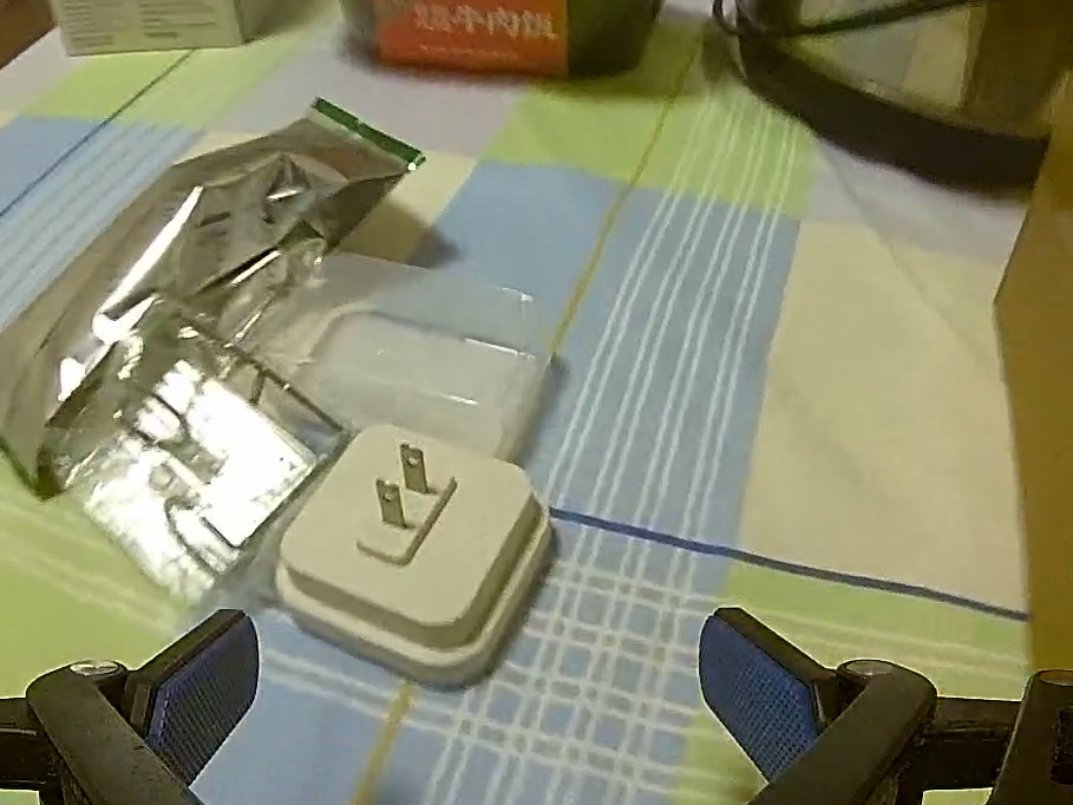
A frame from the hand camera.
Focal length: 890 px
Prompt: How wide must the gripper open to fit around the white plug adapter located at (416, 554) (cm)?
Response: Around 6.5 cm across.

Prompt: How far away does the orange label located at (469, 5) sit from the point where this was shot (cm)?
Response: Looks like 40.3 cm.

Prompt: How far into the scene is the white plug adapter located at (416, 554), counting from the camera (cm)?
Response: Depth: 22.6 cm.

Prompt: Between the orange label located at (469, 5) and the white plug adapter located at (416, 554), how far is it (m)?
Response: I'd say 0.296 m.

